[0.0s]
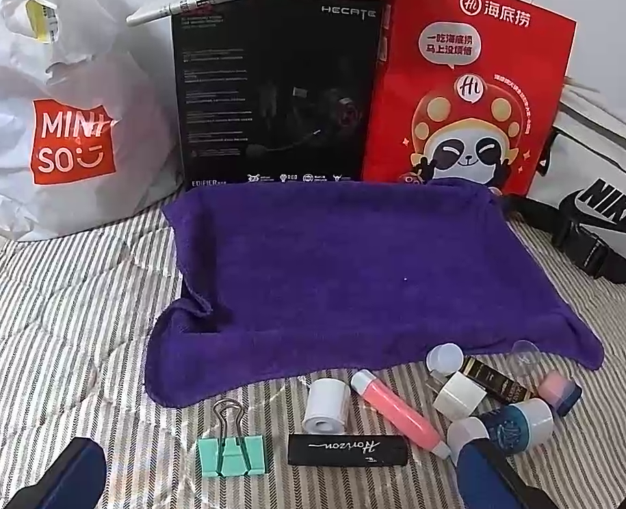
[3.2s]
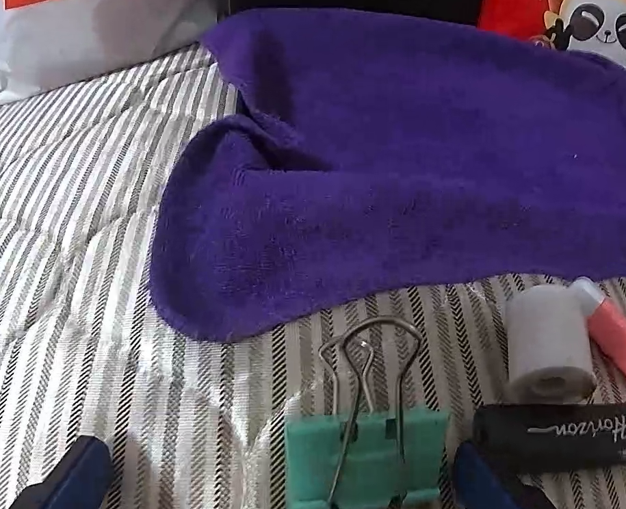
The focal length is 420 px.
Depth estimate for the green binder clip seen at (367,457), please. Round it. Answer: 10 cm
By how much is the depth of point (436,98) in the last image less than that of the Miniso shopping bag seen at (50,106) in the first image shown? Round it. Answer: 8 cm
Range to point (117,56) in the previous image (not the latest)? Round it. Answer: 32 cm
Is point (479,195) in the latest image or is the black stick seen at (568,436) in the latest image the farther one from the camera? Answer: Point (479,195) in the latest image
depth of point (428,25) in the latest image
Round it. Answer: 27 cm
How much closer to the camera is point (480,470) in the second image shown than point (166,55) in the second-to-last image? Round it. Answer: 31 cm
